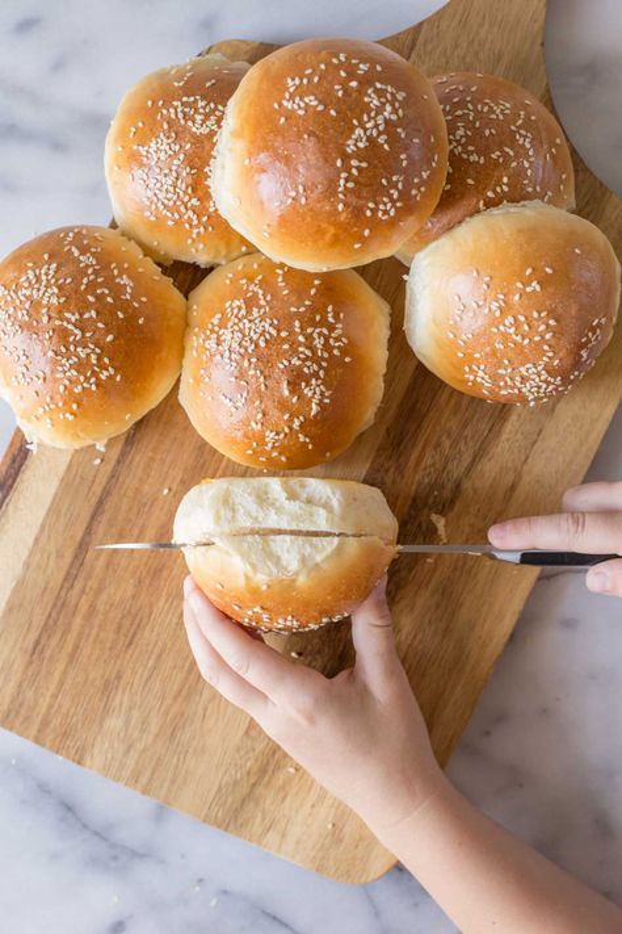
How far from the camera would you say the spot at pixel (x=377, y=434) is? approximately 61.9 cm
Estimate, in the real 3D scene, the distance from the sesame seed topped bun seen at (x=331, y=154) to the spot at pixel (x=377, y=434). approximately 14.4 cm
What's the camera's distance to the sesame seed topped bun seen at (x=331, y=154)? approximately 53.0 cm
How far is the spot at pixel (x=141, y=384) located from the spot at pixel (x=160, y=728)? approximately 16.7 cm
Does the spot at pixel (x=54, y=523) fall at a range of less than 140 cm from the camera? yes
